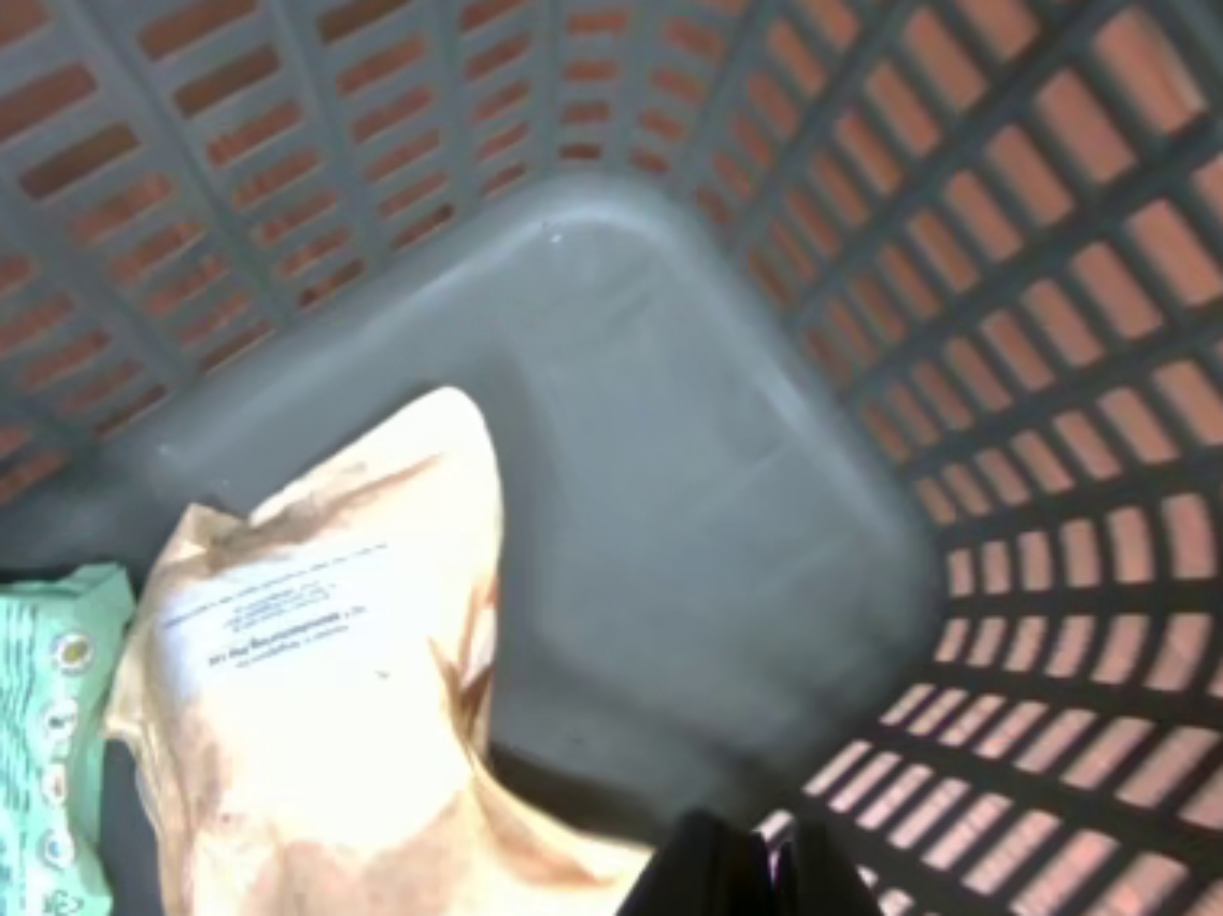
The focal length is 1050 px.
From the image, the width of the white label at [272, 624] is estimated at 35 millimeters.
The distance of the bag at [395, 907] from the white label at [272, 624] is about 94 millimeters.
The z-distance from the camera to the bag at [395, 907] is 319 millimeters.
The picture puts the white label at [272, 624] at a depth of 315 millimeters.
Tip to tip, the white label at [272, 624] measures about 70 millimeters.
